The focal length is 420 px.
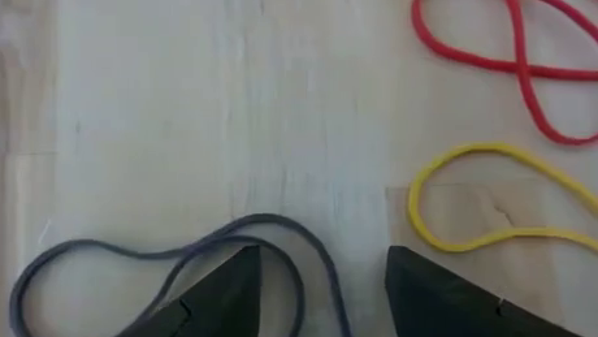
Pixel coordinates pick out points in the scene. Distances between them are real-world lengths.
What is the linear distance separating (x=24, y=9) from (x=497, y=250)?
124mm

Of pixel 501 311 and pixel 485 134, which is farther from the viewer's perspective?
pixel 485 134

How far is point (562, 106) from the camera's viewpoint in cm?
10.2

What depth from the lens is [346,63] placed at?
0.102 m

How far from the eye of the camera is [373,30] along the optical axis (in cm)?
10.4

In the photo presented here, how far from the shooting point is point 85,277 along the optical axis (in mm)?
89

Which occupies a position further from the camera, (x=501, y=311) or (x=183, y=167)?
(x=183, y=167)

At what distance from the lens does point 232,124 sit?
0.319 feet

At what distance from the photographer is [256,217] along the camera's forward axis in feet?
0.307

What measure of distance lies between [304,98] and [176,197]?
1.47 inches

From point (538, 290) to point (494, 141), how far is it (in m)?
0.036

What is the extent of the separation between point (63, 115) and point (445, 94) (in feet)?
0.293

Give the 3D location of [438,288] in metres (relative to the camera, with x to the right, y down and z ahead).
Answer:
(0.026, 0.022, 0.078)

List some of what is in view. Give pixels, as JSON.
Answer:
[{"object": "red band", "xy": [524, 44]}, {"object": "dark grey band", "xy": [317, 242]}, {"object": "yellow band", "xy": [531, 207]}]

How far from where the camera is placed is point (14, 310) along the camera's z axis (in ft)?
0.285

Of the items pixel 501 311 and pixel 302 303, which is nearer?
pixel 501 311

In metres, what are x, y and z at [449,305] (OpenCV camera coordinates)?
(0.026, 0.024, 0.073)

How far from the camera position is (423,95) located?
10.2 cm
